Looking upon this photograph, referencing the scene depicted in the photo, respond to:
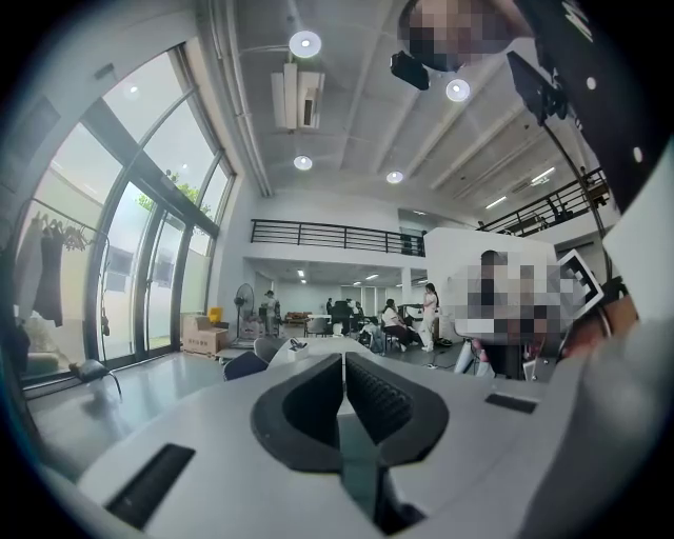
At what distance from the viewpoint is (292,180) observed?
5237 mm

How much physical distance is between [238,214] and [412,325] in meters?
5.46

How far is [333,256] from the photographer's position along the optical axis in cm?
490.9

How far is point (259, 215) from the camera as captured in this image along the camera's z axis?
193.08 inches

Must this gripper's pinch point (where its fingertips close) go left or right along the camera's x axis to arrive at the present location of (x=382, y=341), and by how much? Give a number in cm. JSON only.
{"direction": "right", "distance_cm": 84.7}

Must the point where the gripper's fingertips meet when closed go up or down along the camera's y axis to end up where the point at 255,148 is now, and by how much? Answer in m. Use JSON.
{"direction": "up", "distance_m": 3.201}

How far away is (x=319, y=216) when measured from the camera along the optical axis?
17.194 ft

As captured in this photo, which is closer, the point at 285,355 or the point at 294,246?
the point at 285,355

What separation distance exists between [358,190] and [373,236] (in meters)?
1.91

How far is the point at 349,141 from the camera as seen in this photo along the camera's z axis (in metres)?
4.29

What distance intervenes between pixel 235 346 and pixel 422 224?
8106 millimetres

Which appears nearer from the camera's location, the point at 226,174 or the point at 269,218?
the point at 226,174

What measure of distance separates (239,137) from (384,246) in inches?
212.30

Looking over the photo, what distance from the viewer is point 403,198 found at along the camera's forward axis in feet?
19.14

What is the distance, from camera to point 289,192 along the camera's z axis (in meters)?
5.24

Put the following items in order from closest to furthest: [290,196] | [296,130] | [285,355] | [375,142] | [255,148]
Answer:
1. [285,355]
2. [255,148]
3. [296,130]
4. [375,142]
5. [290,196]

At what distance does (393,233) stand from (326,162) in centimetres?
352.3

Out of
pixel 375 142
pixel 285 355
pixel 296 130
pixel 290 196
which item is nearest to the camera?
pixel 285 355

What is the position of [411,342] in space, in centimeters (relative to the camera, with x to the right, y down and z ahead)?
(171.1, 170.9, 348.0)

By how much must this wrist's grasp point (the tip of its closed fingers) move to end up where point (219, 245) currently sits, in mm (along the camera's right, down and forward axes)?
(-2922, -694, 3149)

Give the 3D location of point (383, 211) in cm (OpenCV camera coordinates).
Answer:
(165.3, -234.7, 572.8)

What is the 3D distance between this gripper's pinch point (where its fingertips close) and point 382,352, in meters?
3.35

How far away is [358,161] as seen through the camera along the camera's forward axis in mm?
5081

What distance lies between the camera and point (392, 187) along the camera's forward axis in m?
5.82

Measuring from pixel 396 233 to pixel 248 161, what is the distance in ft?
17.55

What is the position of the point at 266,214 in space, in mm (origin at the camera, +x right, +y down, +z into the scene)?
(-2513, -1990, 4958)

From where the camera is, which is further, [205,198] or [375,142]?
[375,142]
